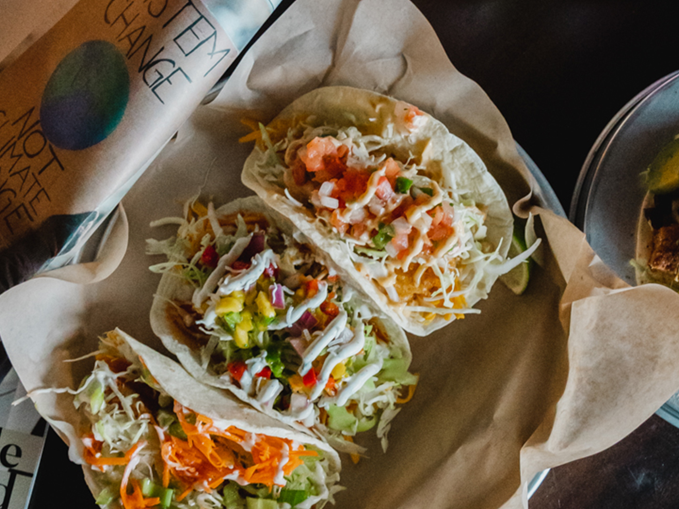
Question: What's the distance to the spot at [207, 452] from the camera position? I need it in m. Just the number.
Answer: 0.375

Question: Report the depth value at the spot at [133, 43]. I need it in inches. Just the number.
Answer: 13.7

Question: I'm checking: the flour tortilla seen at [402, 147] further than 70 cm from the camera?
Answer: No

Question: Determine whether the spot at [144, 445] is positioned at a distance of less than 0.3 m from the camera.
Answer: No

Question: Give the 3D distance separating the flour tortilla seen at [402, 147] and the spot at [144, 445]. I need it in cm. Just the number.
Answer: 20.2

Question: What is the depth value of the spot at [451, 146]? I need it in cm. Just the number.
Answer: 36.4

